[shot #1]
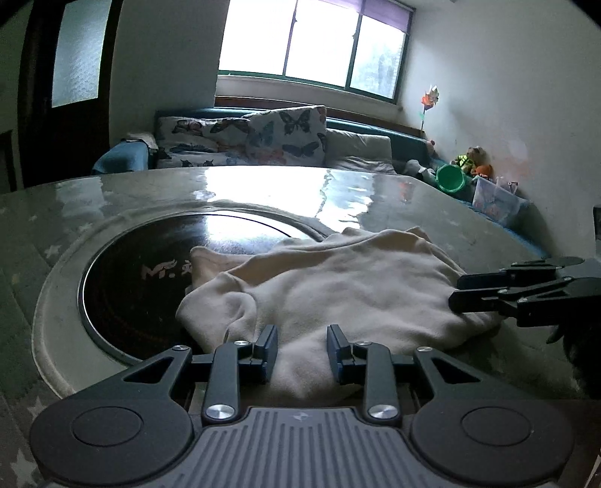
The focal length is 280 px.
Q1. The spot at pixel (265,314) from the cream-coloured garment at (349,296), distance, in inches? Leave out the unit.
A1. 2.5

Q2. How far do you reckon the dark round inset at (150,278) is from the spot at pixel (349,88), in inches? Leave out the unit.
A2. 120.5

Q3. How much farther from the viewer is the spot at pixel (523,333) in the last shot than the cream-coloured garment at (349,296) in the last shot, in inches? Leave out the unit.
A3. 1.4

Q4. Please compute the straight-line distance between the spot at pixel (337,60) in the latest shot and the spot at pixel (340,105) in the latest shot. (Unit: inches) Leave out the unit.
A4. 20.5

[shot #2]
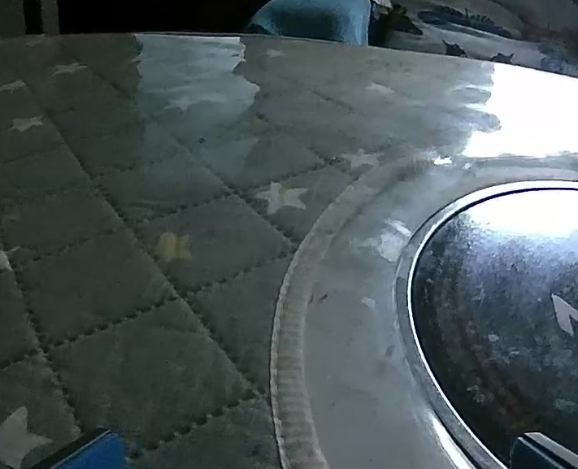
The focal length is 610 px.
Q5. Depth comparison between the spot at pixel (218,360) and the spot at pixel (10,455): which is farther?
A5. spot at pixel (218,360)

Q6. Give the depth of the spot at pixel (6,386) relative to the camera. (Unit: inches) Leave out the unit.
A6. 7.2

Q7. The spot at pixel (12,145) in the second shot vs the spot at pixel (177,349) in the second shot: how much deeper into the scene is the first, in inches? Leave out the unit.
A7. 5.7

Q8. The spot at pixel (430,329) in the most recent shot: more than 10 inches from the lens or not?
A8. no

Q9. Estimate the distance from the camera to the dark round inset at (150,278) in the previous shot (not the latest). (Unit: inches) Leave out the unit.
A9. 9.1

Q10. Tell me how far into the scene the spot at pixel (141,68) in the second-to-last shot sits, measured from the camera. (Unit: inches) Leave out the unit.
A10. 51.4

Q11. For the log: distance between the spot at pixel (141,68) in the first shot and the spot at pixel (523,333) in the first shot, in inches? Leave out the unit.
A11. 87.3

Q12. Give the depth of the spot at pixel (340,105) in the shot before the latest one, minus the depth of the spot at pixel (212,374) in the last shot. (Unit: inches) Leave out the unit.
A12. 91.4

